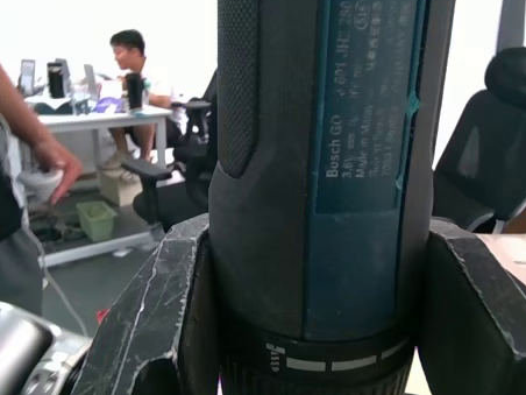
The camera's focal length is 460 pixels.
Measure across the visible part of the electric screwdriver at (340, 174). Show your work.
True span ≈ 3.3 cm
Edges: (216, 171), (431, 177)
Span in pixels = √((431 − 216)² + (177 − 171)²) = 215 px
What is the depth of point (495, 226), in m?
1.155
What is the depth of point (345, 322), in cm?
7.1
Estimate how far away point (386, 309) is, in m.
0.073
